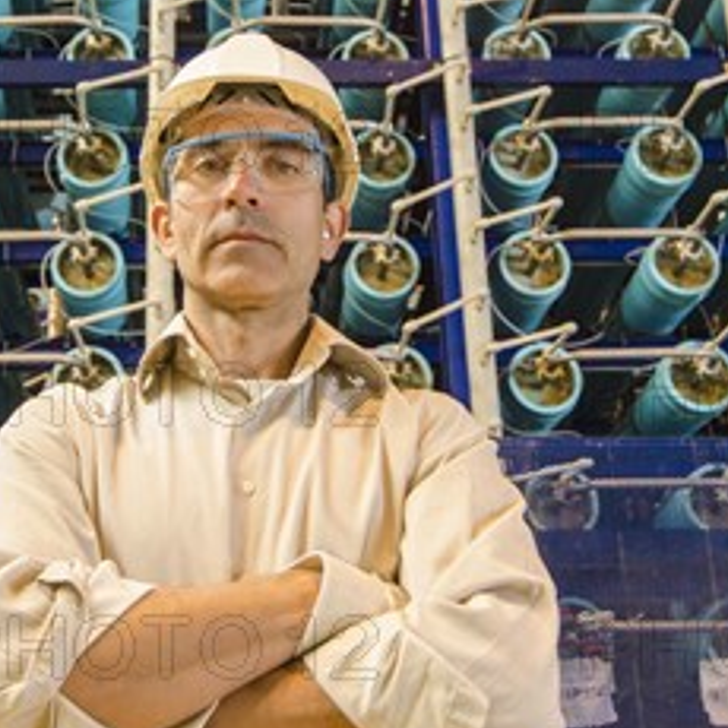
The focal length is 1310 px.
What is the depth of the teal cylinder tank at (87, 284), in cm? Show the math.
Edges: (89, 231), (89, 335)
Real size ≈ 23.7 cm
Size in the image = 335 − 231 = 104 px
Depth = focal length × real size / size in the image = 1310 × 23.7 / 104 = 298.5 cm
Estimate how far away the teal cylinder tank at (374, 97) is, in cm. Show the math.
Edges: (371, 25), (371, 121)
Real size ≈ 24.4 cm
Size in the image = 121 − 25 = 96 px
Depth = focal length × real size / size in the image = 1310 × 24.4 / 96 = 333.0 cm
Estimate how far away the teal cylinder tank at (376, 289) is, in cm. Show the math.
Edges: (380, 236), (380, 343)
Real size ≈ 25.2 cm
Size in the image = 343 − 236 = 107 px
Depth = focal length × real size / size in the image = 1310 × 25.2 / 107 = 308.5 cm
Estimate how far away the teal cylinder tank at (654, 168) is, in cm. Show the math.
Edges: (681, 124), (630, 226)
Real size ≈ 27.5 cm
Size in the image = √((681 − 630)² + (226 − 124)²) = 114 px
Depth = focal length × real size / size in the image = 1310 × 27.5 / 114 = 316.0 cm
